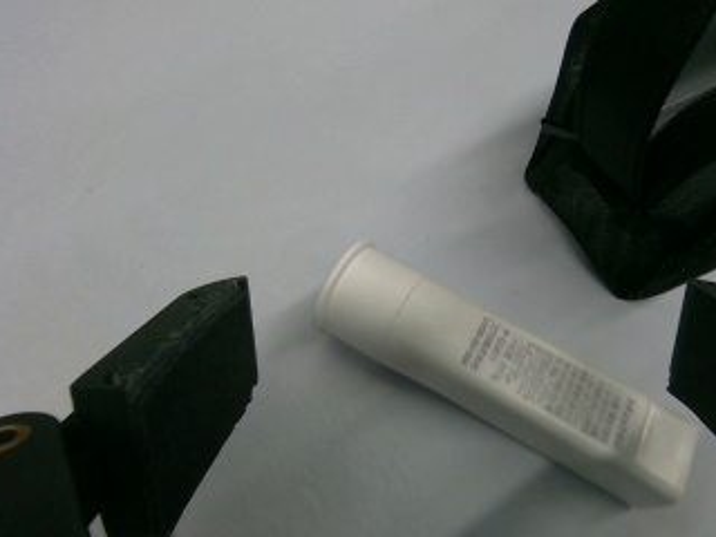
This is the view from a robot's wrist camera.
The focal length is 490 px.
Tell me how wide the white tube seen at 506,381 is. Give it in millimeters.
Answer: Roughly 22 millimeters.
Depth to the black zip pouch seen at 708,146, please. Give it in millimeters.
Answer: Roughly 100 millimeters.
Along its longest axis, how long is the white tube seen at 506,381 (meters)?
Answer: Roughly 0.091 meters.
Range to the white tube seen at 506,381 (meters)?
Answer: Roughly 0.109 meters.
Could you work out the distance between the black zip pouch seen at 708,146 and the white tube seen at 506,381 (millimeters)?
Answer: Roughly 65 millimeters.
